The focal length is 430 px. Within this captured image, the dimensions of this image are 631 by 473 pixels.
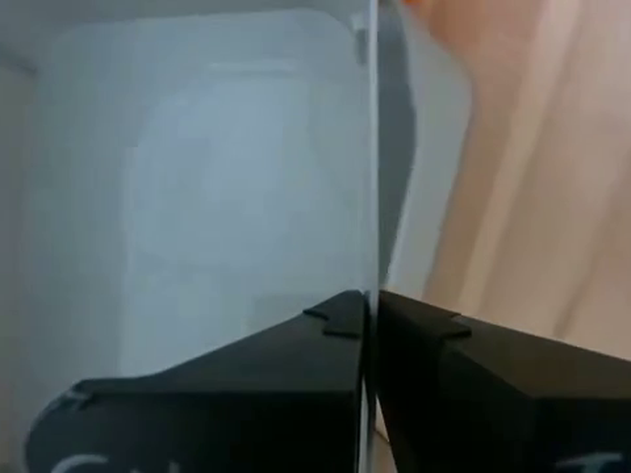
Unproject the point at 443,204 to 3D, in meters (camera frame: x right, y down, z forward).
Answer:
(0.059, -0.015, 0.193)

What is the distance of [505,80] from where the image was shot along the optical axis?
17.1 centimetres

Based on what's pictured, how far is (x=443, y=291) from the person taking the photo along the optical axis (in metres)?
0.20

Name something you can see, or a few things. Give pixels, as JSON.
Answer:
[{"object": "pale grey basket", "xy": [234, 197]}]

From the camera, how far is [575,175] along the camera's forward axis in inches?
6.25

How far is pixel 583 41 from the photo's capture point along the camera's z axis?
15.2cm

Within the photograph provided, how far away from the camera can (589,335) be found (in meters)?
0.16

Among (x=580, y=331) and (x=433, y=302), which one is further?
(x=433, y=302)

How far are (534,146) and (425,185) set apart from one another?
0.05 m

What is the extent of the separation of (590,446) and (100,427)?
4.5cm

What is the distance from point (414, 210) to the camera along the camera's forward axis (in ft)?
0.64

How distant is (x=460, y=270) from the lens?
0.19m

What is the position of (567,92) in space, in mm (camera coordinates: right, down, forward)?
(95, -54, 157)

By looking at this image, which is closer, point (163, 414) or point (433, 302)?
point (163, 414)

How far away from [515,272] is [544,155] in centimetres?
4.9

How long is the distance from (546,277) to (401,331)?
124 millimetres

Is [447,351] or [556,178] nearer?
[447,351]

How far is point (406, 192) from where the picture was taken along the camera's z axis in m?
0.19
